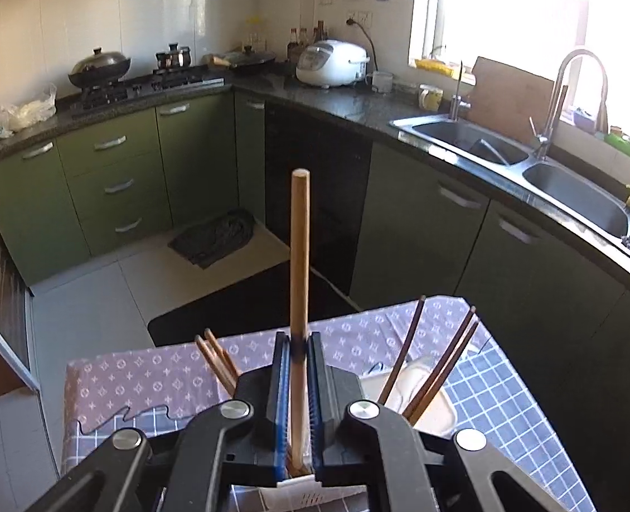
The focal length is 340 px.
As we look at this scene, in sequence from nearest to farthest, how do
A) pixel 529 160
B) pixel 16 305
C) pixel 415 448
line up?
pixel 415 448 < pixel 529 160 < pixel 16 305

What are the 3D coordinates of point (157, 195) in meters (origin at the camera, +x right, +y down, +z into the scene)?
(-0.775, -0.302, 1.552)

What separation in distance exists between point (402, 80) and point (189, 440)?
5.397ft

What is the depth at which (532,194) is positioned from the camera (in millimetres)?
694

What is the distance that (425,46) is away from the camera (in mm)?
1279

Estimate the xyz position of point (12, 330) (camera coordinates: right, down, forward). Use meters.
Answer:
(-1.191, 0.294, 0.938)

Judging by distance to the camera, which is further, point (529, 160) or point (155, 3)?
point (155, 3)

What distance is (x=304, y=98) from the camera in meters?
1.220

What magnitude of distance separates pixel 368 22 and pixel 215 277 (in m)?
1.453

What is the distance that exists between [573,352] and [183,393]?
862 millimetres

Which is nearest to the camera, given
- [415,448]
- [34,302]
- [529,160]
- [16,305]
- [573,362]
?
[415,448]

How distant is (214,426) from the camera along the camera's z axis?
0.234 feet

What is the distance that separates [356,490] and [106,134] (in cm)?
152.2

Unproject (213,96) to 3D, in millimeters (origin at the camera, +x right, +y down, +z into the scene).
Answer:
(-470, -756, 1451)

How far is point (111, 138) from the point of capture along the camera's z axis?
123.9 cm

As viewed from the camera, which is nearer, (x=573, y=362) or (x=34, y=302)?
(x=573, y=362)

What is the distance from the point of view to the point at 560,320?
0.672 metres

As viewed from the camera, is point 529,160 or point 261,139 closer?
point 529,160

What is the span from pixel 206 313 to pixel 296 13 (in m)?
1.667

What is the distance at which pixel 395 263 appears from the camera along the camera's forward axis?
3.630 ft

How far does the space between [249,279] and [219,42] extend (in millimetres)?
1470

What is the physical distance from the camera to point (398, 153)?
921 mm

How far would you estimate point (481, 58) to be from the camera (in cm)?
108.7
